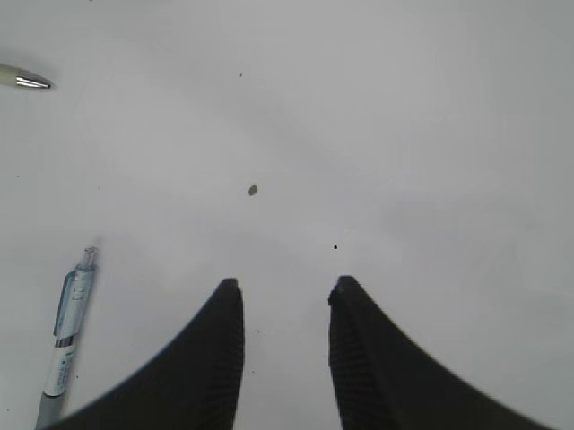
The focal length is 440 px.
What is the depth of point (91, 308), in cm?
28.0
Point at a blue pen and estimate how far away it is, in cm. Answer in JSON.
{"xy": [68, 331], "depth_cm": 27.2}
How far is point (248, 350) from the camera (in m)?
0.287
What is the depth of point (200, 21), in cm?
26.2
